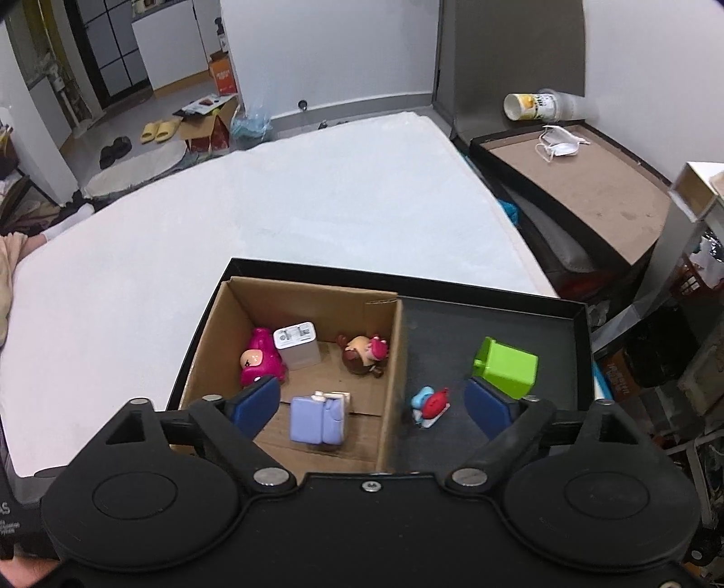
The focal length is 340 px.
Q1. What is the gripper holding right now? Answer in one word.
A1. Nothing

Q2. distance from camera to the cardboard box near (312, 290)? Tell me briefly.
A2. The cardboard box near (312, 290) sits about 255 mm away.

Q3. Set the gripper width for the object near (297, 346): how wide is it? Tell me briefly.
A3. About 32 mm across.

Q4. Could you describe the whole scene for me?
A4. A black gripper with blue pads is above a black tray, which has an open cardboard box with small toys and other items in its left part and a few more objects to the right of the box. The tray rests on a large white surface in an indoor room. In the background there are slippers on the floor, some boxes, and another tray with a white face mask in it.

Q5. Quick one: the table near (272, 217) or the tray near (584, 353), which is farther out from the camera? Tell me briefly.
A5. The table, it's more distant.

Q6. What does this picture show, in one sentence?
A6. It shows a two-fingered black gripper over a tray with a cardboard box of small toys, set on a white surface in a cluttered room.

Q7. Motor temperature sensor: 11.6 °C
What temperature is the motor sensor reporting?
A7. The motor temperature sensor reports 11.6 °C.

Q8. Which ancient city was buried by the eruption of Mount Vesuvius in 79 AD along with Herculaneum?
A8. Pompeii

